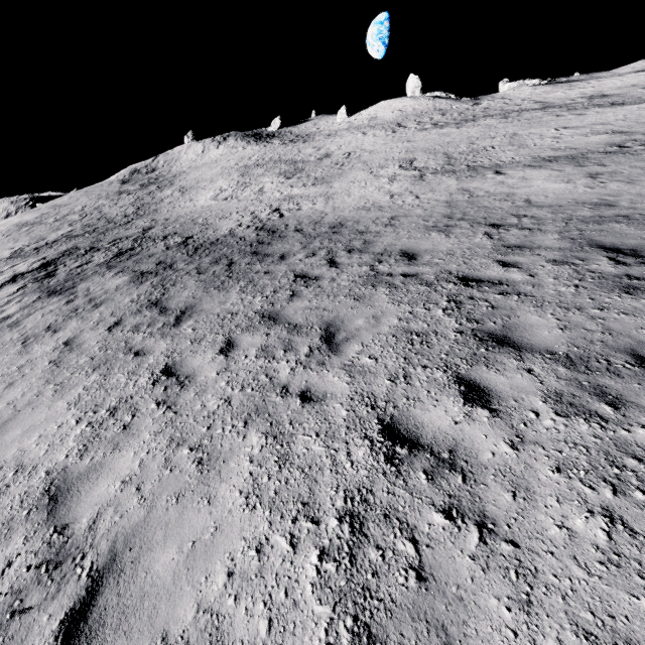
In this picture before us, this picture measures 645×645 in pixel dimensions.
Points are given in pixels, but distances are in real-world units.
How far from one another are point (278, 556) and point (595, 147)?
69.3 feet

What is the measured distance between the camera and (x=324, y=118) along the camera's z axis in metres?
68.0

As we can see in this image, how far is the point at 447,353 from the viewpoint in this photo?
14.5 ft

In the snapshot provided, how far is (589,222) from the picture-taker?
801 centimetres

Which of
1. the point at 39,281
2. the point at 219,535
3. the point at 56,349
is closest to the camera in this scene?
the point at 219,535

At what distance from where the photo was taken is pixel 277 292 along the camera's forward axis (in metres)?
7.74

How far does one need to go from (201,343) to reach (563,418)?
5663 mm

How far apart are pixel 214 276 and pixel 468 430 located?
28.4ft

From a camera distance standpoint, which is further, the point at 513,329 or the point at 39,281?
the point at 39,281

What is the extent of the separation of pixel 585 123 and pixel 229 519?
90.8 ft

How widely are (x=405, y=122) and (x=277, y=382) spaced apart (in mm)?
45103

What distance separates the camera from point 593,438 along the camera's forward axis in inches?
115

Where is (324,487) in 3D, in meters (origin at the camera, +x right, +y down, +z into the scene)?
(0.01, 1.57, 3.07)

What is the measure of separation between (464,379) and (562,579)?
2.06 m

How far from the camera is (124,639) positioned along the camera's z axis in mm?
2383

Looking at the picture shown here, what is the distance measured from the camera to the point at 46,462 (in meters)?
4.29

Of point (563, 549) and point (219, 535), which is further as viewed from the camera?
point (219, 535)

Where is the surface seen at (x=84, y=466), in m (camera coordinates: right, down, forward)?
(-2.99, 1.80, 4.05)

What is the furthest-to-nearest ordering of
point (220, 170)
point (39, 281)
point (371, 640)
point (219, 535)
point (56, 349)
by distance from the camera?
1. point (220, 170)
2. point (39, 281)
3. point (56, 349)
4. point (219, 535)
5. point (371, 640)

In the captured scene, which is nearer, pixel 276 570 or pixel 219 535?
pixel 276 570

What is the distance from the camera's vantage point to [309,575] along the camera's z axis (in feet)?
8.05

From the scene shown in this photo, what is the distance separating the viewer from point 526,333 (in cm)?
446

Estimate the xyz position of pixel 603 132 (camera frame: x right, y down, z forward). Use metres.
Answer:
(15.11, -10.23, 17.36)
